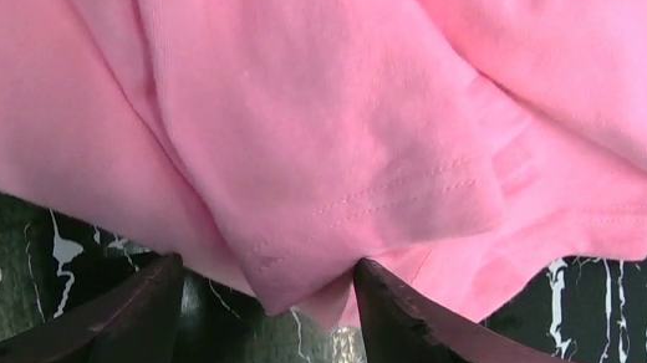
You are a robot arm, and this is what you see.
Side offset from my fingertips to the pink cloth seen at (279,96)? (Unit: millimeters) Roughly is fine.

3 millimeters right

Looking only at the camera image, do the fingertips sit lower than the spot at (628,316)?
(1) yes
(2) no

2

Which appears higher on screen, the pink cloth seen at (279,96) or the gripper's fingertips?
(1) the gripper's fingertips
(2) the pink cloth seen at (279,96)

2

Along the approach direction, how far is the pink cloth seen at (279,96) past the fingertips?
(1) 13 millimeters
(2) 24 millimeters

2

